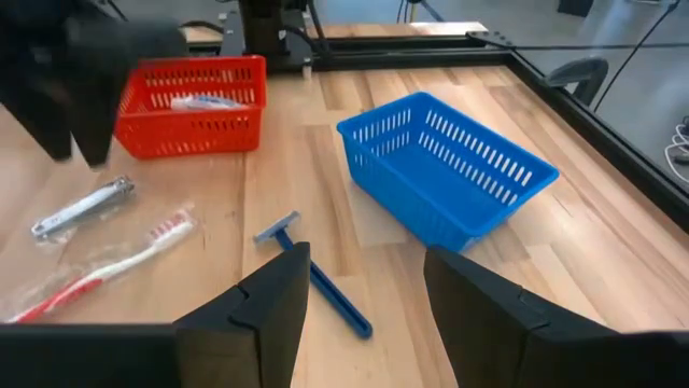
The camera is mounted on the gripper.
Question: which is nearer, pixel [101, 245] or pixel [600, 50]
Answer: pixel [101, 245]

Question: Give an estimate of the distance between the blue-handled razor at [323, 291] and pixel [101, 245].
Answer: 18.1 cm

Question: Quick one: the red tray at [194, 134] nearer the lens than pixel [60, 57]?
Answer: no

Question: Need depth of the blue-handled razor at [323, 291] from the camera.
Answer: 24.9 cm

Question: how far apart the red tray at [194, 134] and pixel [60, 57]
Answer: 13.8 cm

